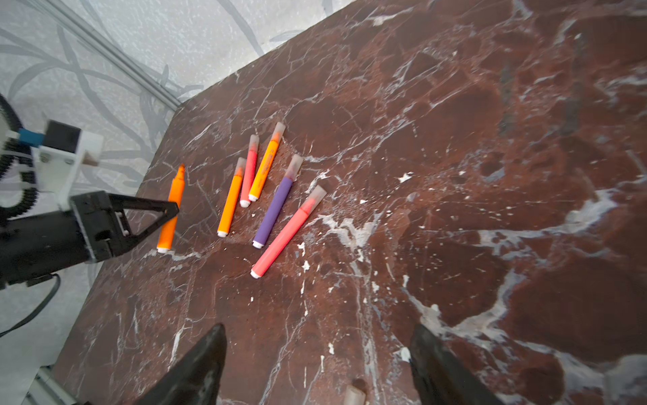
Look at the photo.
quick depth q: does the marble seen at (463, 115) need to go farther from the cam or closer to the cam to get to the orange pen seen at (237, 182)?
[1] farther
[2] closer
[1]
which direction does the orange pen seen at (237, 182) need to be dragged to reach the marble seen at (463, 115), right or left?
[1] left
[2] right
[2]
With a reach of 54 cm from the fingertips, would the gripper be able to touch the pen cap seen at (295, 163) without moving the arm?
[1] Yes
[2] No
[1]
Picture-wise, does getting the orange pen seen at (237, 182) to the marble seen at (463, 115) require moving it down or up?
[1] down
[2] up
[2]
